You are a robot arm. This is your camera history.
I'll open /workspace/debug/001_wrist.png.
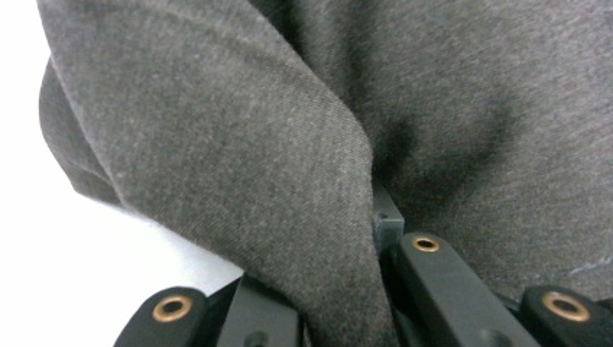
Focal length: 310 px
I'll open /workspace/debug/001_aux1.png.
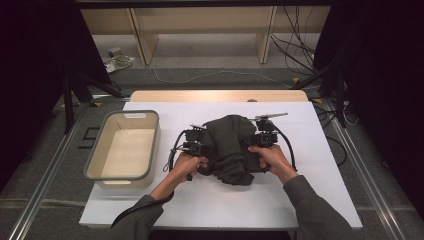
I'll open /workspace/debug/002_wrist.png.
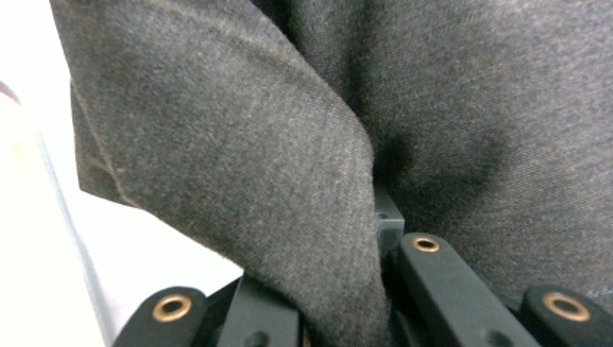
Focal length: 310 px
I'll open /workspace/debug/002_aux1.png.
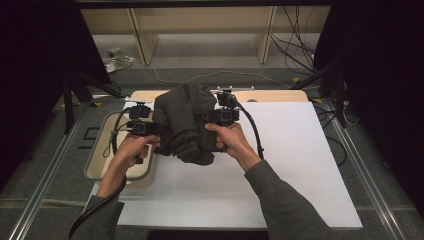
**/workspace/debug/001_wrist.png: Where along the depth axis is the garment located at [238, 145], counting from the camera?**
The garment located at [238, 145] sits about 6.4 cm away.

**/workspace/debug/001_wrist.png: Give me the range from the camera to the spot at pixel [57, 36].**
I'd say 6.6 cm.

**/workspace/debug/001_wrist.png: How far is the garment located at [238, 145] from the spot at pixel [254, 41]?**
Close to 2.4 cm.

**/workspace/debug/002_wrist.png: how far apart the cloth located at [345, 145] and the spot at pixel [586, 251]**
Around 7.8 cm.

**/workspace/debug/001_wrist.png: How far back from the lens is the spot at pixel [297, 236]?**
Around 6.2 cm.

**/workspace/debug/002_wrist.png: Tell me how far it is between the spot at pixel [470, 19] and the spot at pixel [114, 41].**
It's about 8.2 cm.

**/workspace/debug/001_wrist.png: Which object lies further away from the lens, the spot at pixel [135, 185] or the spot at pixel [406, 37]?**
It would be the spot at pixel [406, 37].

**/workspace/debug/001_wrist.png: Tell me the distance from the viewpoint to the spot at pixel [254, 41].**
6.8 cm, roughly.

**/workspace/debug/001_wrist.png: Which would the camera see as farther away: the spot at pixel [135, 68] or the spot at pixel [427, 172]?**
It would be the spot at pixel [427, 172].

